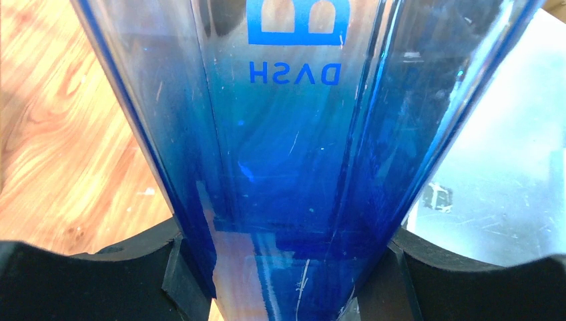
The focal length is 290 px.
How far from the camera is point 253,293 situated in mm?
113

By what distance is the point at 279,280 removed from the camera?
0.339 ft

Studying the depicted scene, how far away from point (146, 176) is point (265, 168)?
31.8 centimetres

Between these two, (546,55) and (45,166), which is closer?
(45,166)

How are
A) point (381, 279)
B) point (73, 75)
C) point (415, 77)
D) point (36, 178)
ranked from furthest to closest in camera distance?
point (73, 75), point (36, 178), point (381, 279), point (415, 77)

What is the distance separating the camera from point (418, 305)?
6.3 cm

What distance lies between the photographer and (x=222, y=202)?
7.8 centimetres

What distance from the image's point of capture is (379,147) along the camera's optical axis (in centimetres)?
6.5

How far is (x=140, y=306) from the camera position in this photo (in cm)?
6.3

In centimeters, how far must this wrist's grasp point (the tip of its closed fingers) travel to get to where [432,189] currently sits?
39.2

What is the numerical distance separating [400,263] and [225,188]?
0.049m

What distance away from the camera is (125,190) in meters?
0.331

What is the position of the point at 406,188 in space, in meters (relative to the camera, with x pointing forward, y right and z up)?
(0.074, 0.030, -0.007)

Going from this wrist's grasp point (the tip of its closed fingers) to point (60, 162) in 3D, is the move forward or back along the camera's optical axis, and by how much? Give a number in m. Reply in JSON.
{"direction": "forward", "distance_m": 0.168}

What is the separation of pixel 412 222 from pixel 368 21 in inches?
17.25

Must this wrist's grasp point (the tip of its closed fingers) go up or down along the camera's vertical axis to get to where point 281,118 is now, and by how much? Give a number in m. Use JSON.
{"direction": "up", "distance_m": 0.028}

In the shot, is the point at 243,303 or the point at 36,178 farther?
the point at 36,178

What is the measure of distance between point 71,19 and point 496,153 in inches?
27.78

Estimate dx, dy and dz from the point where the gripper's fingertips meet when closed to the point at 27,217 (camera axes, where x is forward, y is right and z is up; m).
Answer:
(0.146, -0.271, -0.038)

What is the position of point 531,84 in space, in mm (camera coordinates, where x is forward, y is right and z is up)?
(630, 539, 174)

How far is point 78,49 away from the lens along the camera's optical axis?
35.3cm

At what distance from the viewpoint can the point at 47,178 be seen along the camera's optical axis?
31.0 centimetres

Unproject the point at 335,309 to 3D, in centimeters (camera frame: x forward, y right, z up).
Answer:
(12.0, 2.0, -6.1)

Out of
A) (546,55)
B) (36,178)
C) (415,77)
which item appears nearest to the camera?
(415,77)

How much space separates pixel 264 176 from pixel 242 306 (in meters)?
0.079

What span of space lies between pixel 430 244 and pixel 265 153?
2.23 inches

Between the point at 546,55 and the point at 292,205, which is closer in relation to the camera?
the point at 292,205
